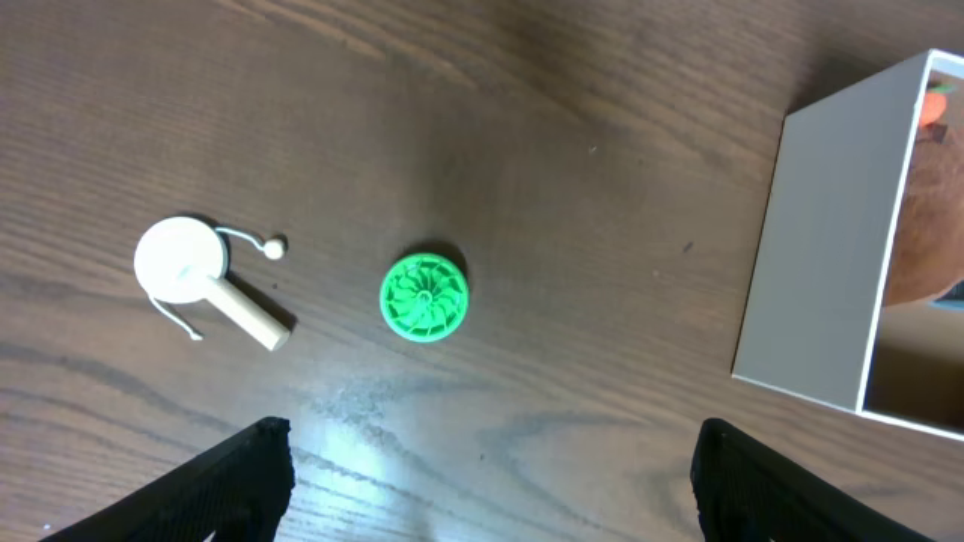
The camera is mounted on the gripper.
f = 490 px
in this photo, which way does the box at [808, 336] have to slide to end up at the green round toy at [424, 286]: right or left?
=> left
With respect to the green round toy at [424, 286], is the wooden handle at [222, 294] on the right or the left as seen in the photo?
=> left
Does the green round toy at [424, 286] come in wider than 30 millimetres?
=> yep
